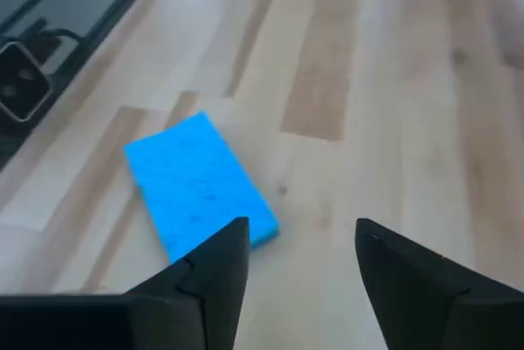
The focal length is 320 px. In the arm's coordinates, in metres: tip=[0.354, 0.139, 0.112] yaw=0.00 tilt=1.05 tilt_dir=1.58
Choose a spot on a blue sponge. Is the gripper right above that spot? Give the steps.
Blue sponge: pixel (198, 189)
Spot straight below the gripper: (293, 312)
Error right in the image: about -0.060 m
Error up in the image: about 0.072 m
Image right, in the arm's axes = (cos(yaw), sin(yaw)) = (cos(0.00), sin(0.00)) = (1.000, 0.000)
Image up, in the arm's axes = (-sin(yaw), cos(yaw)) = (0.000, 1.000)
Move = error right * image right + error up * image up = -0.060 * (1.000, 0.000) + 0.072 * (0.000, 1.000) = (-0.060, 0.072) m
Target = tip + move = (0.354, 0.139) + (-0.060, 0.072) = (0.294, 0.211) m
Distance to move = sqrt((-0.060)^2 + 0.072^2) = 0.094 m
Lined up (within 0.02 m)? 0.094 >= 0.02, so no
